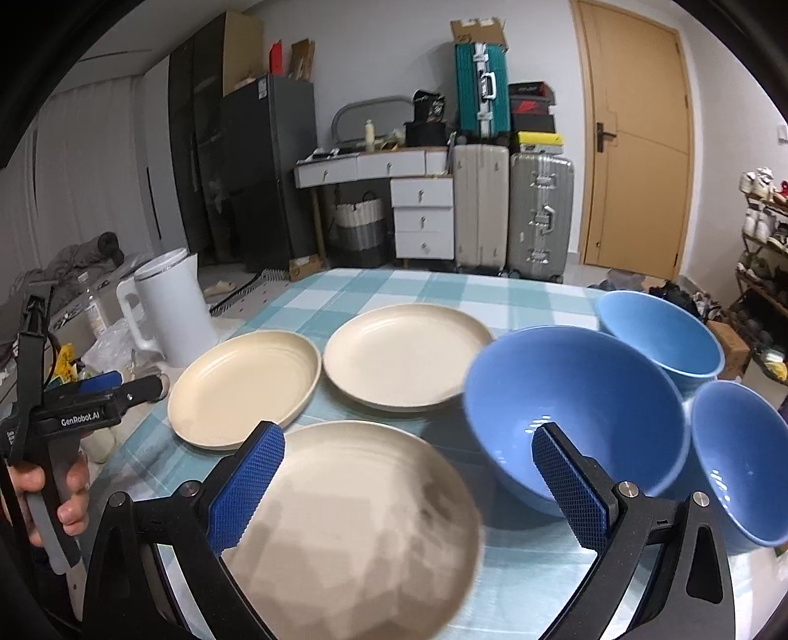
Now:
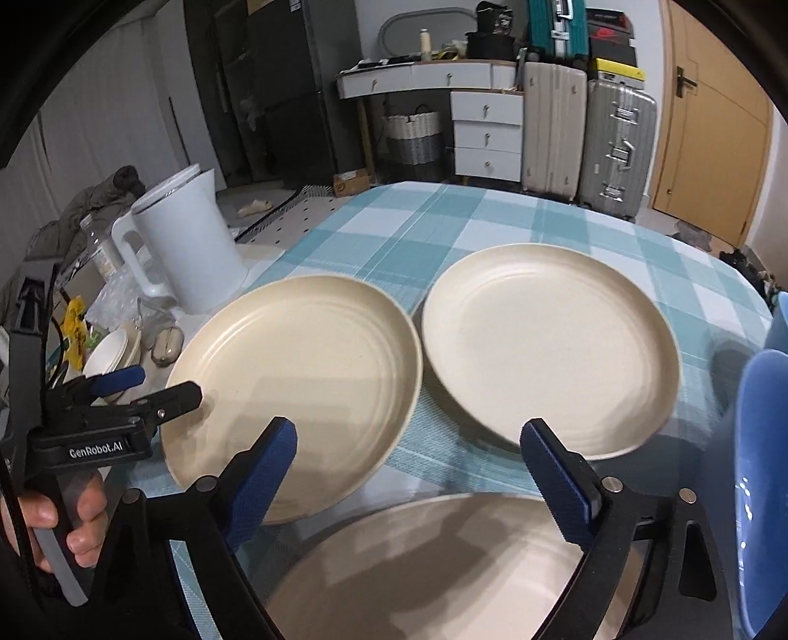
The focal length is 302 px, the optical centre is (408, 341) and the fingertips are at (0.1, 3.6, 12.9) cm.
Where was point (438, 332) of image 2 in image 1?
[335, 360]
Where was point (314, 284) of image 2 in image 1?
[269, 336]
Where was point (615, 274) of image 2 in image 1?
[463, 314]
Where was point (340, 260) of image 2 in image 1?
[284, 325]
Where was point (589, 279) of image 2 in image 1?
[445, 321]
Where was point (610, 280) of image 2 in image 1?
[460, 319]
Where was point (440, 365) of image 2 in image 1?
[336, 379]
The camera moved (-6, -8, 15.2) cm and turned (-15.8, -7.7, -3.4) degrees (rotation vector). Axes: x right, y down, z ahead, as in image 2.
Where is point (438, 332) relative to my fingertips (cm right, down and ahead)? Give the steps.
Same point in image 1: (335, 360)
Lens distortion: small
Corrected for the turn = (335, 360) rotated by (15.8, 7.7, 3.4) degrees = (377, 273)
Disparity in x = 377 - 438 = -61 px
Pixels from centre = 377 - 408 = -31 px
Depth = (focal length * move right - pixels from centre * move ahead) / disparity = (302 * (-6) - (-31) * 15.2) / (-61) = (-1812 - (-471.2)) / (-61) = -1340.8 / (-61) = 22.0 cm
Right of the camera = (x - centre x) * depth / focal length = (438 - 408) * 22.0 / 302 = 2.2 cm
Down from the camera = (y - centre y) * depth / focal length = (332 - 341) * 22.0 / 302 = -0.7 cm
Offset = (right, down, depth) - fingertips = (2.2, -0.7, 22.0) - (0.1, 3.6, 12.9) = (2.1, -4.3, 9.1) cm
If I closed now, would that point be between the fingertips? no
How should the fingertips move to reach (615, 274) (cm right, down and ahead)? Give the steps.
Same point in image 1: (463, 314)
Lens distortion: too large to triangulate
Estimated depth ≈ 23.0 cm
Right of the camera ≈ 19.5 cm
Down from the camera ≈ -6.3 cm
Offset = (right, down, depth) - fingertips = (19.5, -6.3, 23.0) - (0.1, 3.6, 12.9) = (19.4, -9.9, 10.1) cm
If I closed now, would that point be between the fingertips? no
